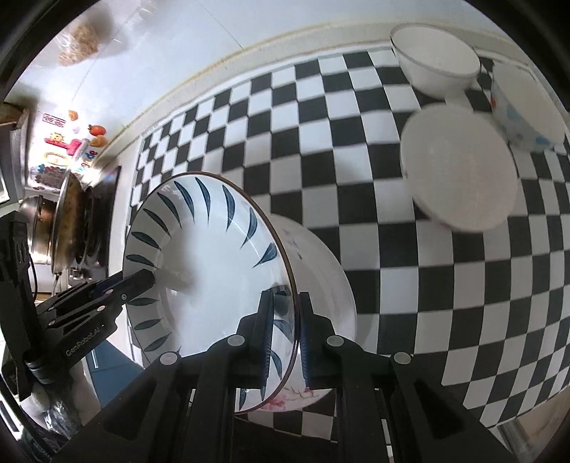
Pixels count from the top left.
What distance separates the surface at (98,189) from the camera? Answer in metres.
It's 0.470 m away.
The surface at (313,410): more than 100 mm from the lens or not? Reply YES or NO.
YES.
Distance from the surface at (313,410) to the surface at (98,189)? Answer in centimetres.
~73.8 cm
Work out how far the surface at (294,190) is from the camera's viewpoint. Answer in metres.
The depth is 0.231 m.
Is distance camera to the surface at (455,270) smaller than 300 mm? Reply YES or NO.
YES.
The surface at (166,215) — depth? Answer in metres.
Around 0.167 m.
